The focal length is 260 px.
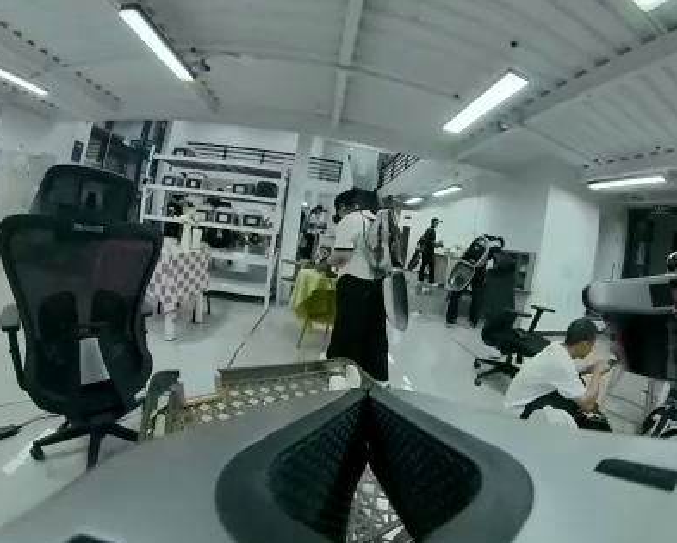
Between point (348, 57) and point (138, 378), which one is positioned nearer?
point (138, 378)

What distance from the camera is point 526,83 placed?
1358 mm

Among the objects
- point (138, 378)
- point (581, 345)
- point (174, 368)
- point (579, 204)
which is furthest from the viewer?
point (579, 204)

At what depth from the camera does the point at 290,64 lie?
2.402 m

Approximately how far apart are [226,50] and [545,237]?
4869mm

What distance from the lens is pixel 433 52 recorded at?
180.7 cm

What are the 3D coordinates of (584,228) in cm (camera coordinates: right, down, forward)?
(418.4, -71.3, 326.0)

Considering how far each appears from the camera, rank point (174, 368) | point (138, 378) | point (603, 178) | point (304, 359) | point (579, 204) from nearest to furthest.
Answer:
1. point (138, 378)
2. point (174, 368)
3. point (304, 359)
4. point (603, 178)
5. point (579, 204)

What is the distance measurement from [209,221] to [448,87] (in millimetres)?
3458

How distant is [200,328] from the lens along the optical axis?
249.6 centimetres

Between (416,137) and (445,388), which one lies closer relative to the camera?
(445,388)

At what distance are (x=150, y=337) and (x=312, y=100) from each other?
3.429 m

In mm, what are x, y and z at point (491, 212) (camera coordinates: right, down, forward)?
(2976, -1144, 4453)

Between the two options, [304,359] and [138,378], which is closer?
[138,378]

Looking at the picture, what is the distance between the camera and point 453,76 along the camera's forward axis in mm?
2072

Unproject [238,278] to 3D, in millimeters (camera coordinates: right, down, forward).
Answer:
(-1558, 112, 3976)

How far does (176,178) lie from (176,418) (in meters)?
3.813

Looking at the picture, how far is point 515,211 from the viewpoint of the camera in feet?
12.519

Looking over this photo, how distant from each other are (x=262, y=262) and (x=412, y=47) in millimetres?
3024

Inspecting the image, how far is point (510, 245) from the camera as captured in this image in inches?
153.22

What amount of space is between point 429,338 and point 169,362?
273.3 centimetres

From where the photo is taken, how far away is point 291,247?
3908 millimetres

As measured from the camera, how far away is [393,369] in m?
2.230
